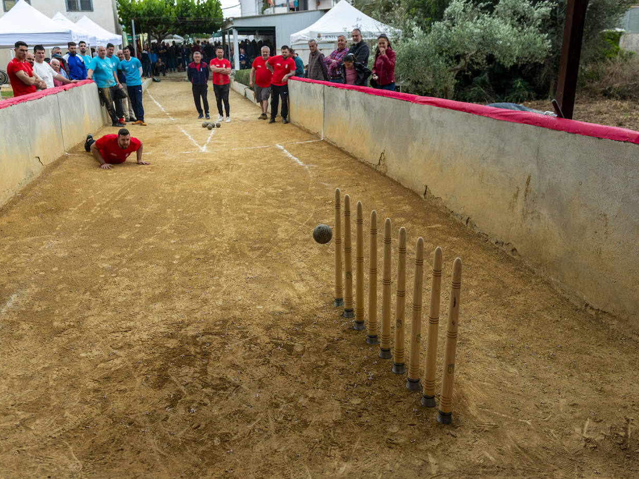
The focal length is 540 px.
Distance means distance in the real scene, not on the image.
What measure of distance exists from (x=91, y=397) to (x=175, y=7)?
51007 mm

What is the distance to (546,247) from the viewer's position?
5.39m

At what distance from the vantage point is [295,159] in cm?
1099

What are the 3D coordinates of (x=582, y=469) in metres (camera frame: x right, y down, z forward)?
(1.51, 1.32, 3.11)

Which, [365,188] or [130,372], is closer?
[130,372]

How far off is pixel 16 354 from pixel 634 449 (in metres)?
4.41

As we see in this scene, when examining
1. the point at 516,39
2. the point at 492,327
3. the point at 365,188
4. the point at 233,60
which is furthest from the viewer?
the point at 233,60

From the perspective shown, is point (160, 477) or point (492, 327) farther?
point (492, 327)

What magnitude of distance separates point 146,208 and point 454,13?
12.5 m

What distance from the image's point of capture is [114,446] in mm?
3279

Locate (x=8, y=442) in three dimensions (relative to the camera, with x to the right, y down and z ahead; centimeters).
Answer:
(-192, 125, 329)

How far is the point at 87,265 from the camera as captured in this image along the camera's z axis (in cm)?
593

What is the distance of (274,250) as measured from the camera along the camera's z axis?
637cm

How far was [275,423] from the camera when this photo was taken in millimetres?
3488

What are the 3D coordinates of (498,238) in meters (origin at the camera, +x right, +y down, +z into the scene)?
(2.06, -0.01, 6.24)

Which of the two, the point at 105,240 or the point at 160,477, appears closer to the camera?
the point at 160,477

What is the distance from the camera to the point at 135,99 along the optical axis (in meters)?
16.2

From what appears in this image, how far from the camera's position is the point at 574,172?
5.01 meters

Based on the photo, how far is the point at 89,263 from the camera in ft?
19.6

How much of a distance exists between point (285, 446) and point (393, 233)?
153 inches

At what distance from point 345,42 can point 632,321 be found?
11.6m

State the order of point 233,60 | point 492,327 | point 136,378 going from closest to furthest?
point 136,378, point 492,327, point 233,60

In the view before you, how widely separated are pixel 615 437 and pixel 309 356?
83.6 inches
